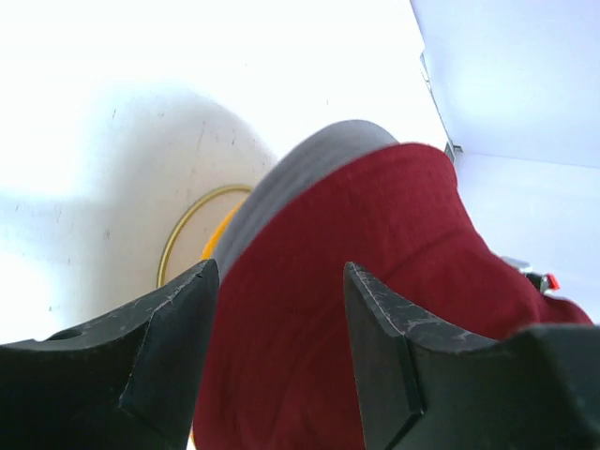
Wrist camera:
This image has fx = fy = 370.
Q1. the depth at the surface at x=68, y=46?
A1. 7.5 in

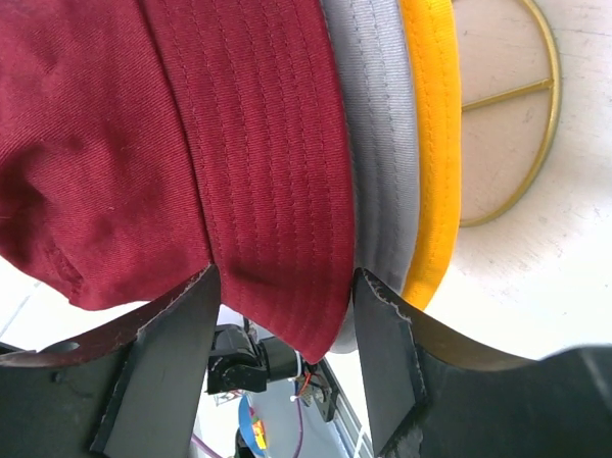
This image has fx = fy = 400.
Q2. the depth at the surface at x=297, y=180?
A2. 5.0 in

